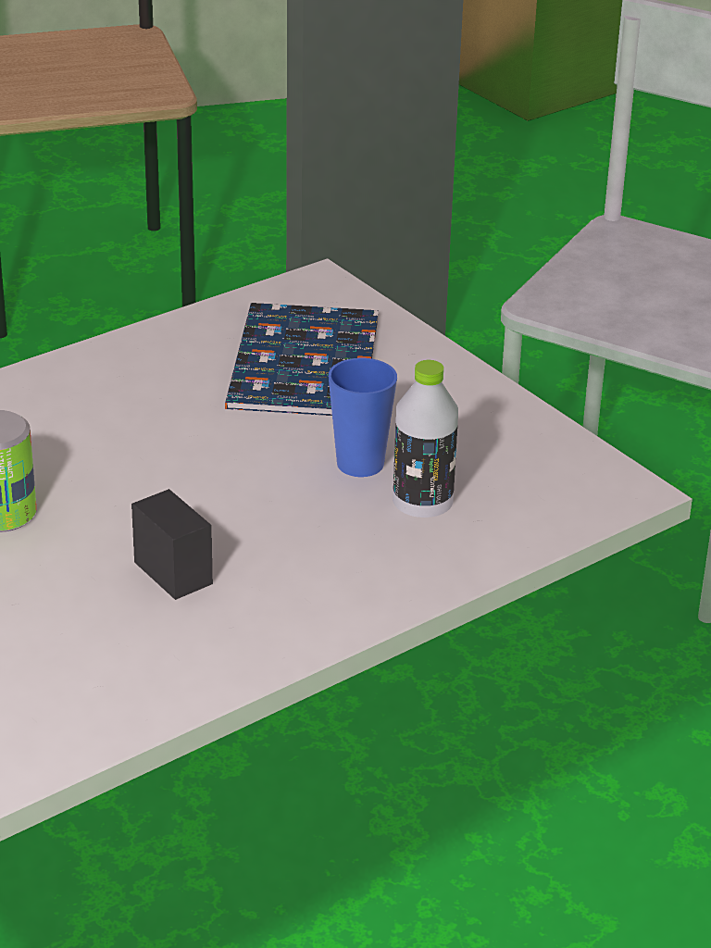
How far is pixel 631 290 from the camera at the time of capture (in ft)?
10.723

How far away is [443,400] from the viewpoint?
6.911 ft

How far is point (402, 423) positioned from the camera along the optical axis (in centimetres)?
211.6

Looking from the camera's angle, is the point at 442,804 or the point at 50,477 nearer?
the point at 50,477

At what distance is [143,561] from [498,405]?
0.507 m

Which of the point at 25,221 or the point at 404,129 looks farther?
the point at 25,221

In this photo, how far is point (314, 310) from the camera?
251.0 cm

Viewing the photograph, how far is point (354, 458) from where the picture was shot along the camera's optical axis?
2212mm

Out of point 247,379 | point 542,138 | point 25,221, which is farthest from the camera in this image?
point 542,138

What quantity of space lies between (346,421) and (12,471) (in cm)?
36.0

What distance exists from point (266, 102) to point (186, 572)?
3.102 metres

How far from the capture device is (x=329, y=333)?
246.4 cm

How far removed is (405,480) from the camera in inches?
84.62

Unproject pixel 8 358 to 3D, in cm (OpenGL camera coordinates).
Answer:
(-67.2, 22.3, -393.8)

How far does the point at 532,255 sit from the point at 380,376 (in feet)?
7.153

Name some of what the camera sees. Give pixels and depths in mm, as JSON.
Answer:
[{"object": "book", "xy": [296, 355], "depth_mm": 2419}, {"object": "box", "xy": [172, 543], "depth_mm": 2000}]

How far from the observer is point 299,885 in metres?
2.797

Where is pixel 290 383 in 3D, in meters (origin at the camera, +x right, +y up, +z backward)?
(-0.076, 0.105, -2.367)
